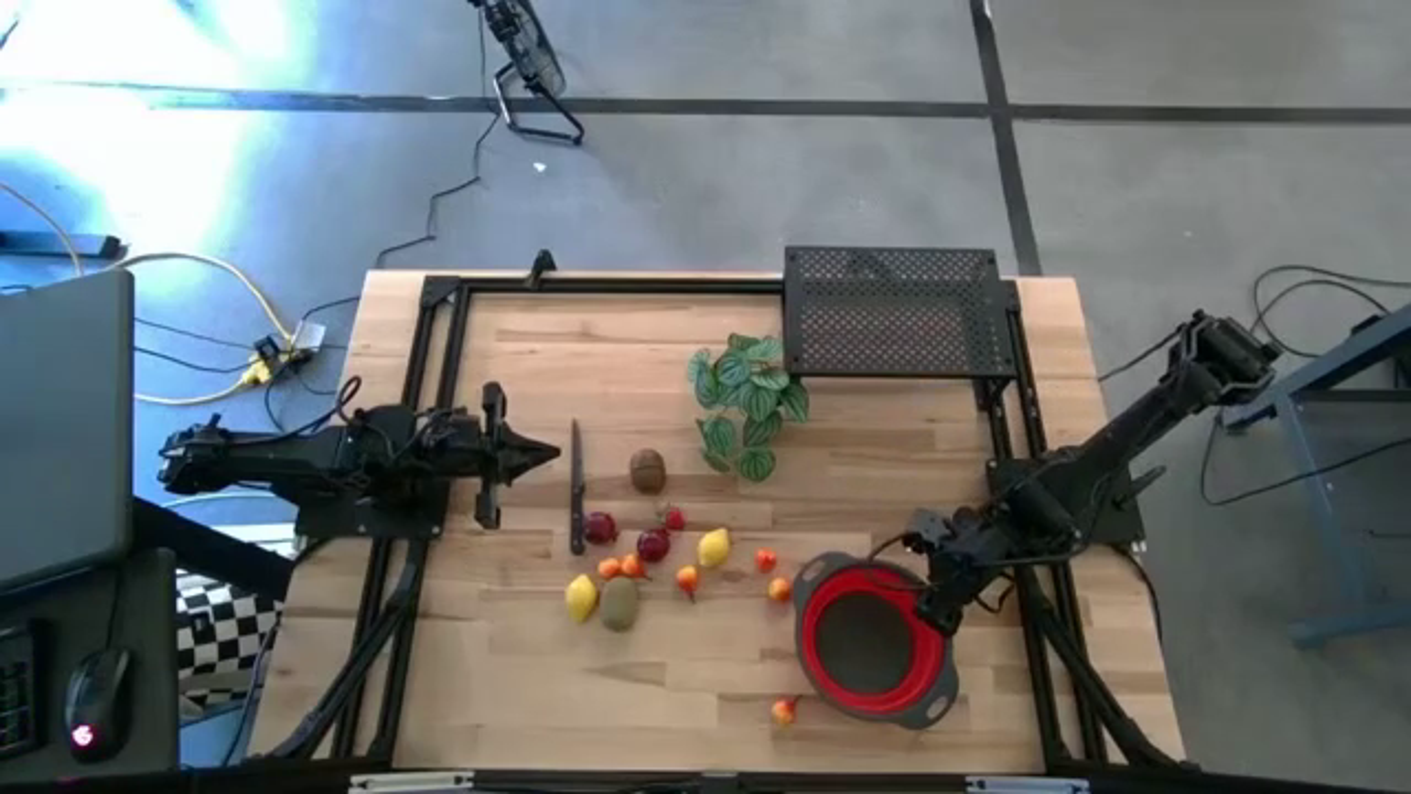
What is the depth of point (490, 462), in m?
0.864
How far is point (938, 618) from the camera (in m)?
0.809
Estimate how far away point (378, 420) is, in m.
0.796
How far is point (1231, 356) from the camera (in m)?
0.721
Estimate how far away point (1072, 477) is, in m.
0.724
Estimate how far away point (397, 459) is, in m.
0.805
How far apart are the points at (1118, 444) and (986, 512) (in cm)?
14.7
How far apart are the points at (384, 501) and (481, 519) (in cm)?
17.5
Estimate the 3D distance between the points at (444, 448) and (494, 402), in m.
0.083
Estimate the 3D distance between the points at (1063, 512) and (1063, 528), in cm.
1.6
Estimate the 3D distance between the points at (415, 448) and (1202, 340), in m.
0.873
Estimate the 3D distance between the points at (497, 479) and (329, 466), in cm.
19.9
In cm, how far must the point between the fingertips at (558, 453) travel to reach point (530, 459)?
3.7
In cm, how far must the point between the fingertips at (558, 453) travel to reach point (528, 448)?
3.9
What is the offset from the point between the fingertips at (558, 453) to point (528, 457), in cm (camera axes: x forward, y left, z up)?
-1.7, 3.5, -0.4
